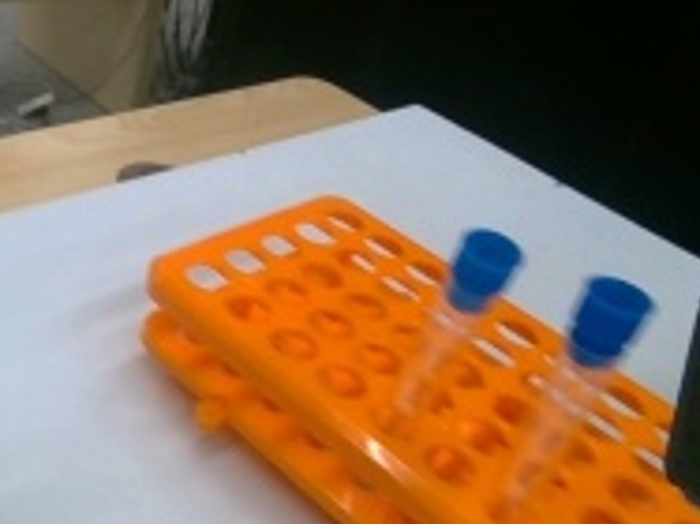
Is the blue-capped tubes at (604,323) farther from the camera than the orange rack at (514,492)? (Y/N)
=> N.
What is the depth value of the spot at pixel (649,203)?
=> 119.6 centimetres.
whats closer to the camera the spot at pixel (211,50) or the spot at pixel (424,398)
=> The spot at pixel (424,398).
